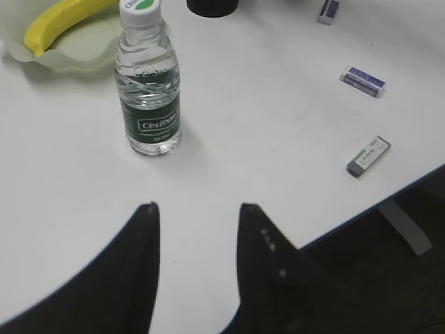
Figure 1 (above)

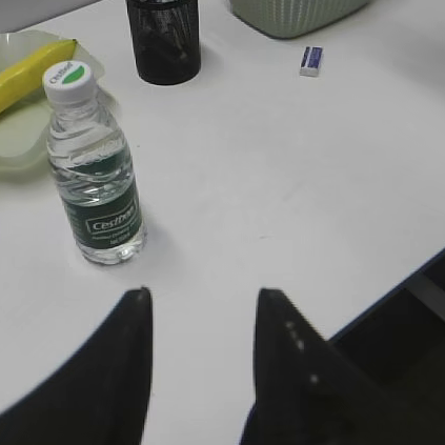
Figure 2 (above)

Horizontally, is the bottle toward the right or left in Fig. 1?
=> left
